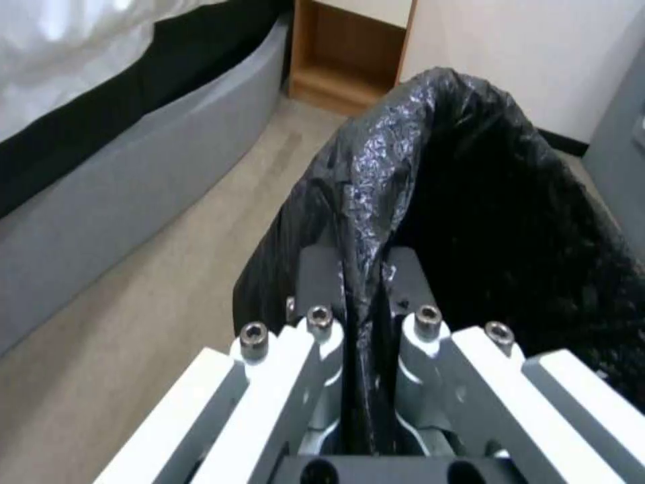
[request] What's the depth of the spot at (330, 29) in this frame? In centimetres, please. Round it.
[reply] 134
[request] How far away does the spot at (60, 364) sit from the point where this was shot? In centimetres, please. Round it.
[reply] 50
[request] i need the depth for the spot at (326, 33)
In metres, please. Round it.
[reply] 1.35
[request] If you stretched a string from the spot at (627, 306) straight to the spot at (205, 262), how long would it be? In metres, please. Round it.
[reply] 0.65
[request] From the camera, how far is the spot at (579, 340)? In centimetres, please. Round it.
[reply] 21
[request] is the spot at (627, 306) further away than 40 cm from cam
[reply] nope
